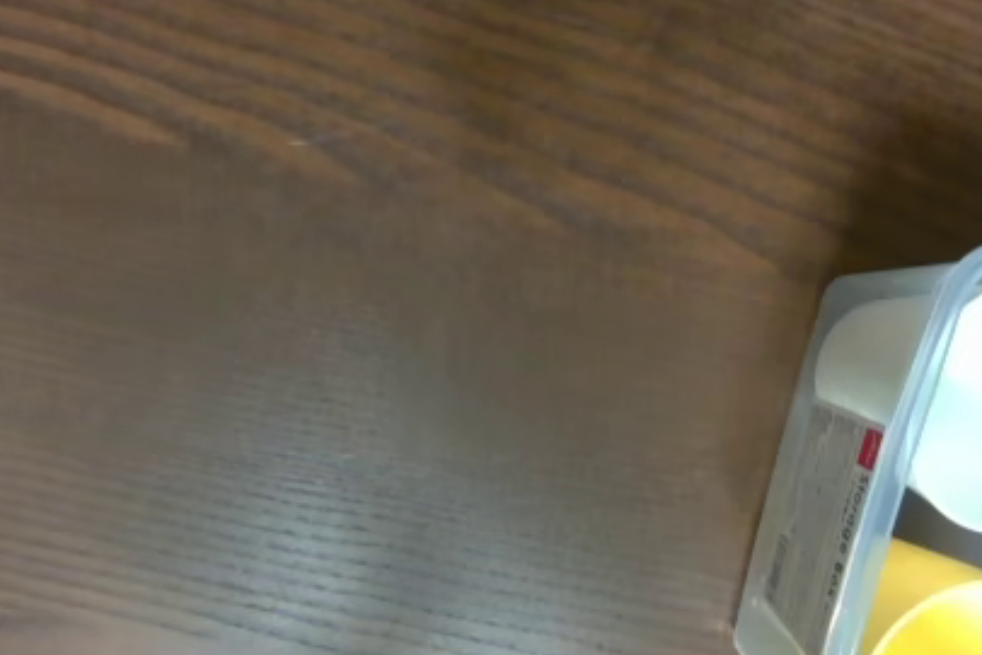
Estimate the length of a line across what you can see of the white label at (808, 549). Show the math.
Real span ≈ 7.9 cm
Edge pixels: (786, 628), (847, 414)
Span in the image = sqrt((847 - 786)^2 + (628 - 414)^2) = 223 px
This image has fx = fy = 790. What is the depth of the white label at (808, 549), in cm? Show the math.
Depth = focal length * real span / span in the image = 790 * 7.9 / 223 = 28.0 cm
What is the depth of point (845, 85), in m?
0.292
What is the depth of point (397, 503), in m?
0.303
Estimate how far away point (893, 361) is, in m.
0.231
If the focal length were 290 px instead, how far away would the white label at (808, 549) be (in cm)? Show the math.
Depth = focal length * real span / span in the image = 290 * 7.9 / 223 = 10.3 cm
